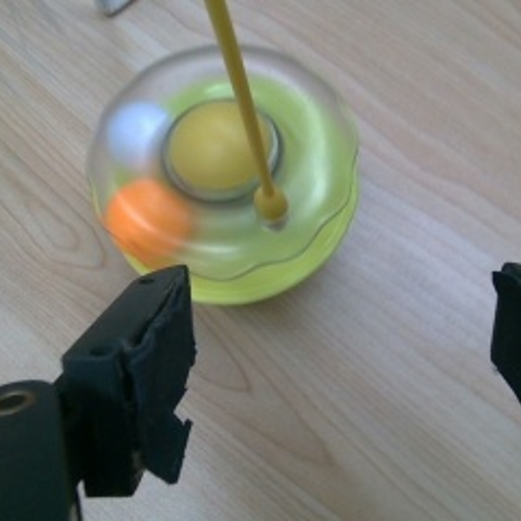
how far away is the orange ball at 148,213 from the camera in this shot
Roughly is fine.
14 centimeters
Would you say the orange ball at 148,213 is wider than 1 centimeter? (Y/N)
Y
